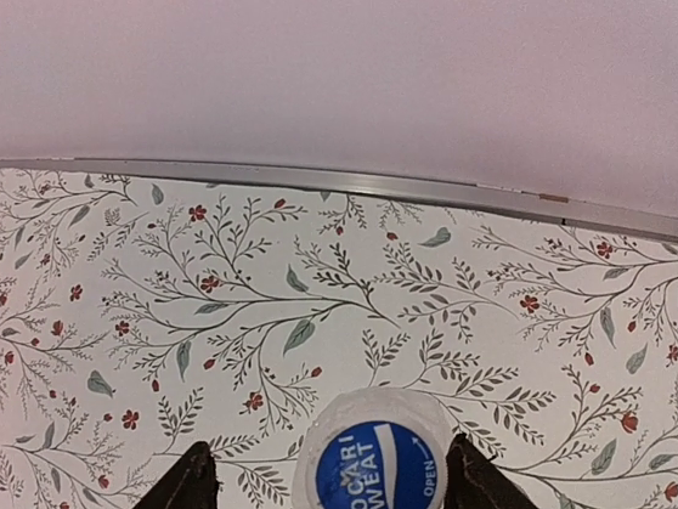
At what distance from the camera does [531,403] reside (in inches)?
10.44

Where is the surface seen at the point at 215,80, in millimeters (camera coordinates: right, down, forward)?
(-100, -142, 307)

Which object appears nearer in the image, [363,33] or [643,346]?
[363,33]

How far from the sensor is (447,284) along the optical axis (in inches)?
12.37

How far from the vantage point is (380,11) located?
0.753 feet

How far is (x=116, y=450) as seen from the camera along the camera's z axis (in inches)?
10.83

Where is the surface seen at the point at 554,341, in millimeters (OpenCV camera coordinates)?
(165, 67, 284)

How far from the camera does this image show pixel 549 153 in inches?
12.09

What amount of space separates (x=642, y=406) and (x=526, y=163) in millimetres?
223

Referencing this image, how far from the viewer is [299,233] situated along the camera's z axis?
1.140ft

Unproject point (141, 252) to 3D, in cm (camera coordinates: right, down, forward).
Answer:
(-18.4, -0.2, 35.7)

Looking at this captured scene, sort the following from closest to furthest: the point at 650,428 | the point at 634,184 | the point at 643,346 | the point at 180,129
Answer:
1. the point at 650,428
2. the point at 643,346
3. the point at 634,184
4. the point at 180,129

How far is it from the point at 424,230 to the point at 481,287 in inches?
2.64

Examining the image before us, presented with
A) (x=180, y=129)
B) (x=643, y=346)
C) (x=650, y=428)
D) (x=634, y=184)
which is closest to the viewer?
(x=650, y=428)

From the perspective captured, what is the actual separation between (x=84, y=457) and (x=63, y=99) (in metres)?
0.351

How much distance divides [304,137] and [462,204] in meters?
0.150

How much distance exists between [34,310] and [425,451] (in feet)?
1.382

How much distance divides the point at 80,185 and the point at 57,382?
227 millimetres

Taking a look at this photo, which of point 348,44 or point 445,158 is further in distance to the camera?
point 445,158

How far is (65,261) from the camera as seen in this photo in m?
0.363

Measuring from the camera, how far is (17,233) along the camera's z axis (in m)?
0.390

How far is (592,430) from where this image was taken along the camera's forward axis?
0.816 ft

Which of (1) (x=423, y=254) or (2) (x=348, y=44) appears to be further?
(1) (x=423, y=254)
